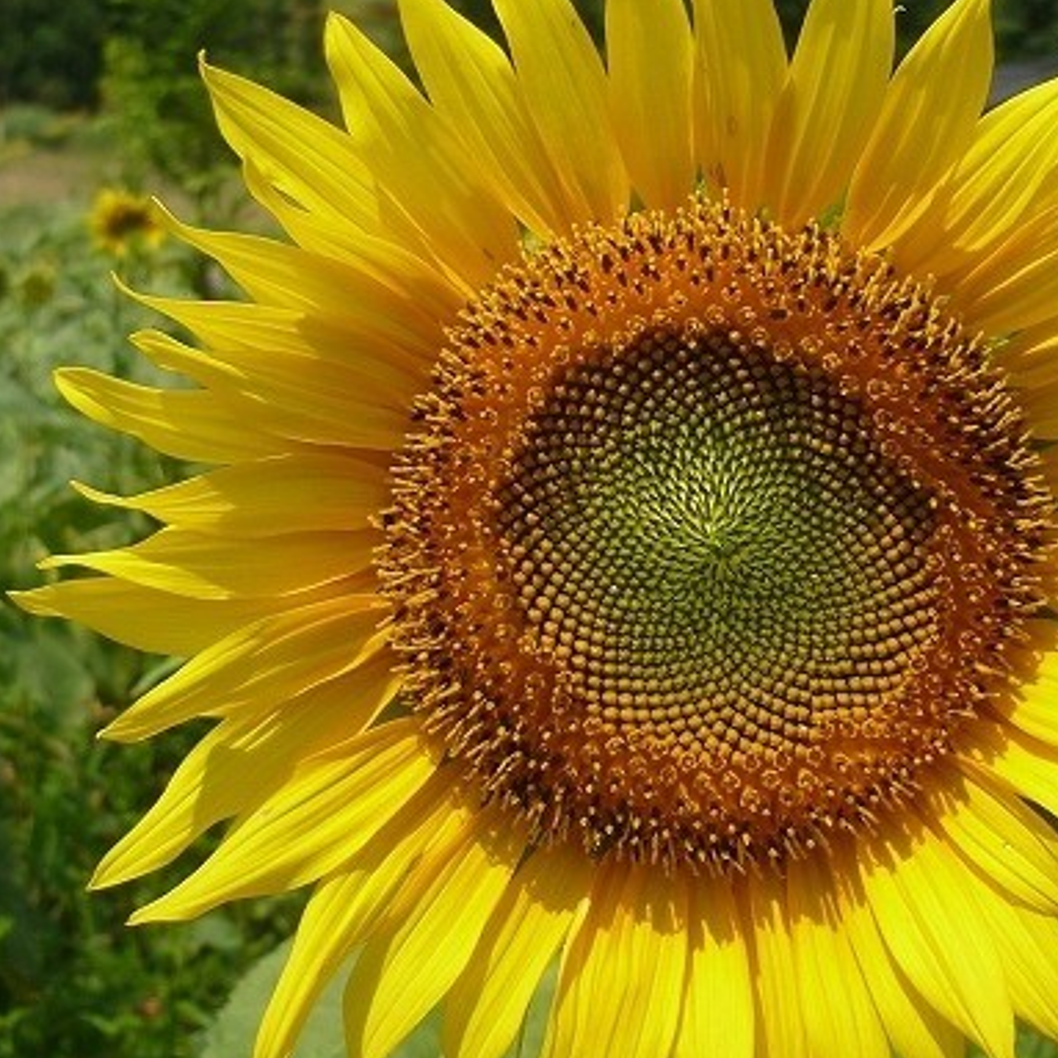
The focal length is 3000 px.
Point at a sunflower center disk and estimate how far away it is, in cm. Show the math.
Location: (711, 542)
Edges: (412, 703), (998, 377)
Apparent size = sqrt((998 - 412)^2 + (703 - 377)^2) = 671 px
Actual size ≈ 12.4 cm
Distance = focal length * actual size / apparent size = 3000 * 12.4 / 671 = 55.4 cm
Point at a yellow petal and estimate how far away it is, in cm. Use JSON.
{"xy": [647, 62], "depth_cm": 55.4}
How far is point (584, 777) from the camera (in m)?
0.55
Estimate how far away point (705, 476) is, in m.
0.56
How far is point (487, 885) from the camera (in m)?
0.55
